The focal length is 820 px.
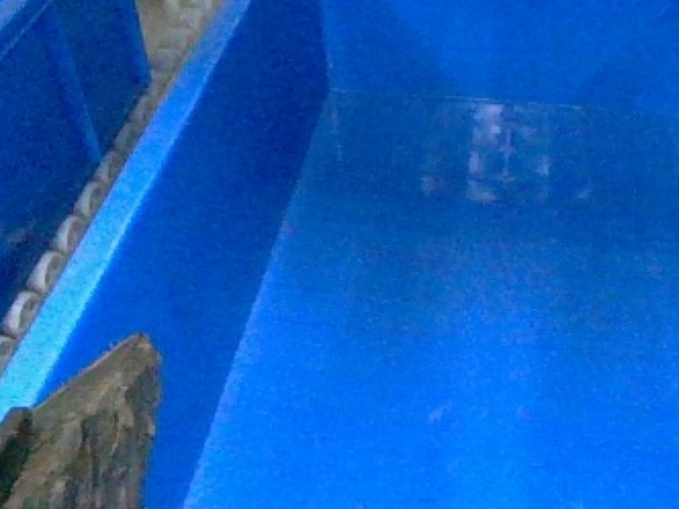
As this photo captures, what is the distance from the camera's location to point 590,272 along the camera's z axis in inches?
21.70

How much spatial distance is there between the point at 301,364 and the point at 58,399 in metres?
0.424

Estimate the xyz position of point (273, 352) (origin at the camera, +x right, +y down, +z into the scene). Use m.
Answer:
(-0.040, 0.060, 0.521)

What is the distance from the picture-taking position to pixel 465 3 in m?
0.634

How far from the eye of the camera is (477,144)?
65.8 cm

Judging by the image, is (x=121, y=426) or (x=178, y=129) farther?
(x=178, y=129)

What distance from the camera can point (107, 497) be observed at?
0.090m

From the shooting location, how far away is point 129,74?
0.642 meters

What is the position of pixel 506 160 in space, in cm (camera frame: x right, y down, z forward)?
(13.4, -7.5, 64.1)

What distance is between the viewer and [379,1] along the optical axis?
64.9cm

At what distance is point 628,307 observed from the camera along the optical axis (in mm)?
522

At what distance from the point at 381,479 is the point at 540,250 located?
0.205m

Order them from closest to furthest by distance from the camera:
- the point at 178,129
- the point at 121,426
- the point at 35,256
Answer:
the point at 121,426 < the point at 178,129 < the point at 35,256

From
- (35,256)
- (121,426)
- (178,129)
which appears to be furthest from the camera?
(35,256)

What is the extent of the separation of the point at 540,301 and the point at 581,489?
0.133 meters

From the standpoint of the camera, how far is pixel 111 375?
9.8 centimetres

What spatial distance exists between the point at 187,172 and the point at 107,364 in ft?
1.095

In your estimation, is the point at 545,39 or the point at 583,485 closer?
the point at 583,485

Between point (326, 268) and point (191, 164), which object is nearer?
point (191, 164)

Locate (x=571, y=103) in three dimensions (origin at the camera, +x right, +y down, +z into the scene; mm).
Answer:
(197, -129, 672)

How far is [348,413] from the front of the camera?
48.7 cm

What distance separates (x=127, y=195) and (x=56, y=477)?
309 millimetres

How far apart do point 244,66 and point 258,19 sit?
0.140 feet
